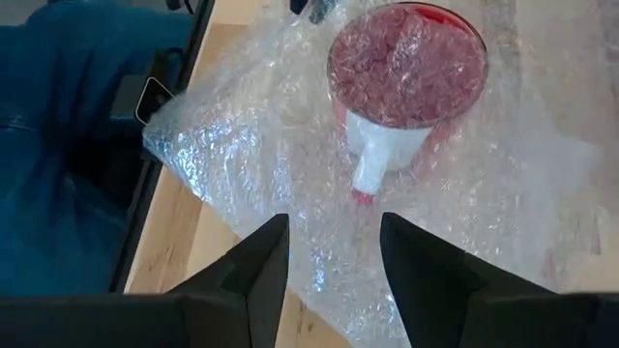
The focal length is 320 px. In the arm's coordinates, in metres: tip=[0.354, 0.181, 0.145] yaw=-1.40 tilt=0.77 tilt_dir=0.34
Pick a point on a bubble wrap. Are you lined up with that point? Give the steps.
Bubble wrap: at (246, 135)
Going straight down, the gripper lands at: (351, 271)
Error right in the image ≈ -0.086 m
Error up in the image ≈ 0.113 m
Image right, in the arm's axes = (cos(yaw), sin(yaw)) = (cos(-1.40), sin(-1.40)) = (0.170, -0.985)
Image up, in the arm's axes = (-sin(yaw), cos(yaw)) = (0.985, 0.170)
Move = error right · image right + error up · image up = -0.086 · (0.170, -0.985) + 0.113 · (0.985, 0.170) = (0.097, 0.104) m
Target = tip + move = (0.354, 0.181) + (0.097, 0.104) = (0.451, 0.285) m
Length of the move = √(0.097² + 0.104²) = 0.142 m
Lined up (within 0.02 m)? 0.142 ≥ 0.02, so no
